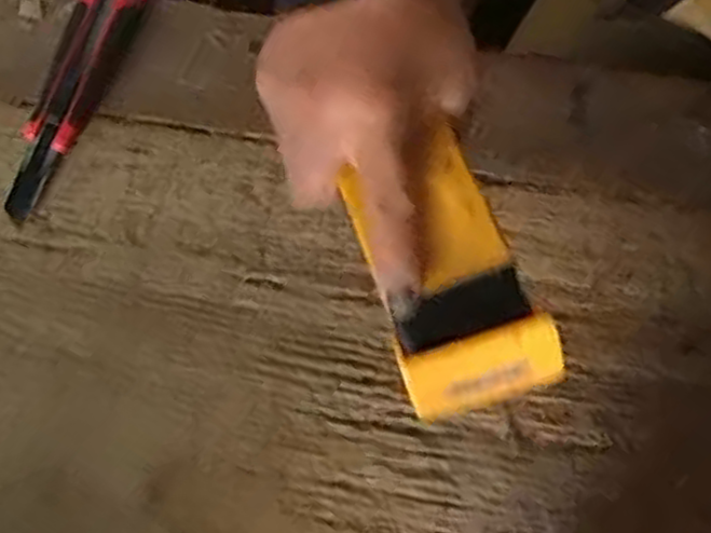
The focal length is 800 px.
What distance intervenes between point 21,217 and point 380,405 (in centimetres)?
24.5

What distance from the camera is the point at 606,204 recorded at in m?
0.525

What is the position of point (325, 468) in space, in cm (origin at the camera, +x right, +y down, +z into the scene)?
(-1.8, 11.7, 46.7)

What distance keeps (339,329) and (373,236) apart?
0.158m

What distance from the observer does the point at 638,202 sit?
531mm

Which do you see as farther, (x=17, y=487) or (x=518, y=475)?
(x=518, y=475)

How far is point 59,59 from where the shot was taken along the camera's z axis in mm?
475

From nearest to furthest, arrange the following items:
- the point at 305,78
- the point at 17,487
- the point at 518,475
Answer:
the point at 305,78
the point at 17,487
the point at 518,475

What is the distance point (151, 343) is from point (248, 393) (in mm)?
65

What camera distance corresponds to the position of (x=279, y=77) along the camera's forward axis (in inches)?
13.91

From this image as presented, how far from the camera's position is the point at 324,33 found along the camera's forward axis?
341 millimetres

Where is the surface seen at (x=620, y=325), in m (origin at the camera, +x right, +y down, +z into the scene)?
(0.158, 0.035, 0.511)

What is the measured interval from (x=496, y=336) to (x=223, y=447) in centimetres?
20.4

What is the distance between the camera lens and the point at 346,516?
0.464 meters

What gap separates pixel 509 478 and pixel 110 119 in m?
0.325

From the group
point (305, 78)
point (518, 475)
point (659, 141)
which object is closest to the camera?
point (305, 78)

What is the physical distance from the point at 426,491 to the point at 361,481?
37mm

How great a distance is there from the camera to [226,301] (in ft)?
1.572

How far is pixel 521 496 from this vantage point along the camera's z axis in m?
0.480

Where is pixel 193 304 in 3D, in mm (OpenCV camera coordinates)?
(-98, 23, 474)

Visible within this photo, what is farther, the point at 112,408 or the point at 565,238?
the point at 565,238

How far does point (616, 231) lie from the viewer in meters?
0.523

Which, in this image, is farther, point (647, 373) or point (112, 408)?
point (647, 373)
